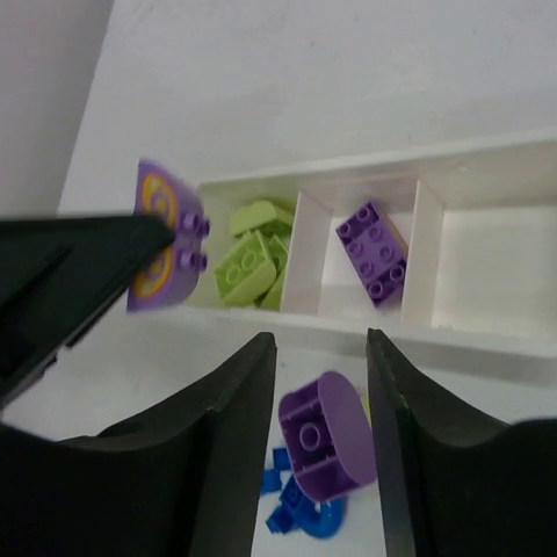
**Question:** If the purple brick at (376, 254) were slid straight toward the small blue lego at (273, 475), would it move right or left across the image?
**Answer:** Left

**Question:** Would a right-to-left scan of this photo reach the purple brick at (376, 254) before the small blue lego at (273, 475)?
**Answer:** Yes

